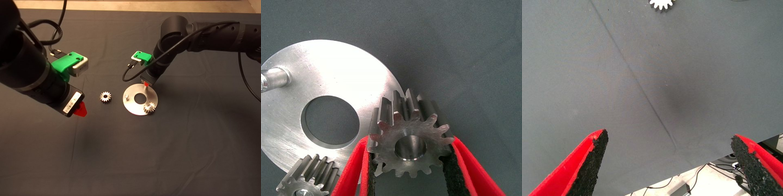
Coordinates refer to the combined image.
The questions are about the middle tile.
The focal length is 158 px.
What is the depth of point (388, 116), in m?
0.074
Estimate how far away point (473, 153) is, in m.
0.157
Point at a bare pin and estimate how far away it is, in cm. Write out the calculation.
Position in the image: (275, 77)
Endpoints: (273, 68), (276, 88)
Size in the image = sqrt((276 - 273)^2 + (88 - 68)^2) = 20 px
Actual size: about 1.4 cm
Distance from the camera = focal length * actual size / size in the image = 158 * 1.4 / 20 = 11.1 cm
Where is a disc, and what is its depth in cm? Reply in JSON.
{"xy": [322, 73], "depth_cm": 12.1}
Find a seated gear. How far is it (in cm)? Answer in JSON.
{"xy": [308, 180], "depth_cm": 12.1}
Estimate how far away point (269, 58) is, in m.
0.122
